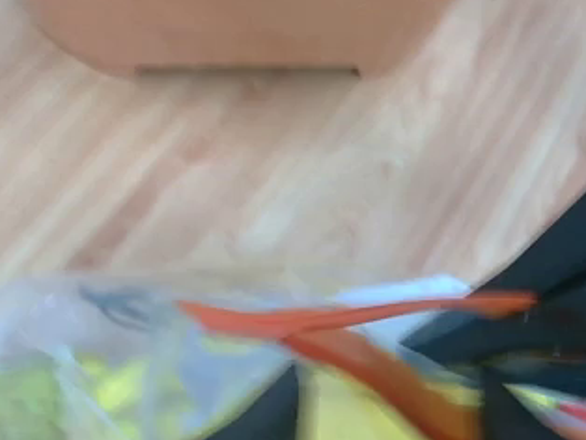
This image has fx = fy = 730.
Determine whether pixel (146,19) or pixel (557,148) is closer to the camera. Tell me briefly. Between pixel (146,19) and pixel (557,148), the one more in the foreground is pixel (146,19).
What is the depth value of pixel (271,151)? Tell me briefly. Relative to the camera, pixel (271,151) sits at a depth of 42.5cm.
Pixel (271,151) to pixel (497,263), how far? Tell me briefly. The Euclidean distance from pixel (271,151) to pixel (497,263) measures 14.7cm.
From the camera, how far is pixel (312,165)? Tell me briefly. The camera is separated from pixel (312,165) by 42.6cm.
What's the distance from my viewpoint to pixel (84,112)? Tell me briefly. The distance between the lens and pixel (84,112) is 41.7cm.
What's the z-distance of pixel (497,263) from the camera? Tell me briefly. The estimated depth of pixel (497,263) from the camera is 42.1cm.
